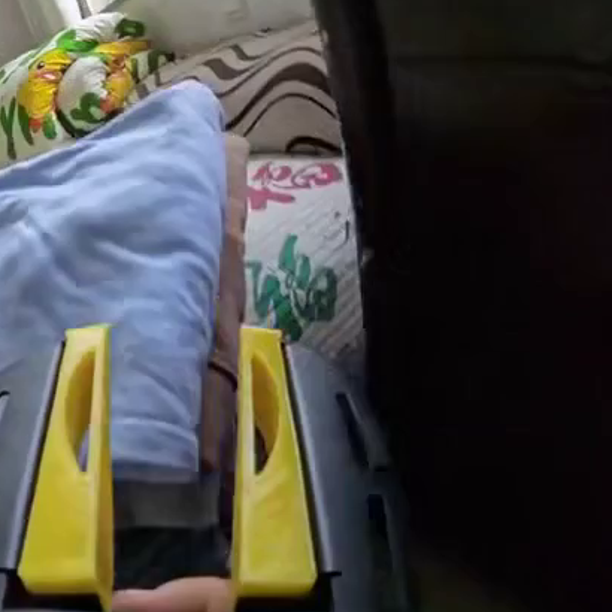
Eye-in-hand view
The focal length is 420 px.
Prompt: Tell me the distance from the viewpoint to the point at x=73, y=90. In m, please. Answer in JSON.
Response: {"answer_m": 1.108}

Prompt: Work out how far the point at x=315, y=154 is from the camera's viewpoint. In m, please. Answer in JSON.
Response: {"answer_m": 0.800}

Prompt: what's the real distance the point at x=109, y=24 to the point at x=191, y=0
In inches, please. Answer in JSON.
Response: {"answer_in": 13.2}

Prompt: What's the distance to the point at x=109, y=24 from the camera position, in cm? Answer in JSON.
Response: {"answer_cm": 125.0}

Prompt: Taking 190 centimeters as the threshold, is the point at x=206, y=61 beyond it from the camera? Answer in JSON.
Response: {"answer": false}

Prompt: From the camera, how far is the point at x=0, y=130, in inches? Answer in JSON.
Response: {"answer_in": 45.0}

